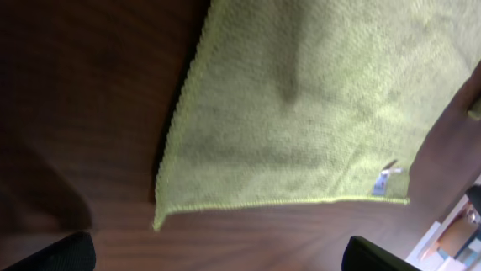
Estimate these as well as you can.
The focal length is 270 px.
the green cloth at [325, 79] horizontal offset from tool tip (inches; count right as positive) ... 2
EE vertical move in image to aim at the green cloth at [325, 79] ... up
TCP to the green cloth at [325, 79] along tool axis (inches) ... 3
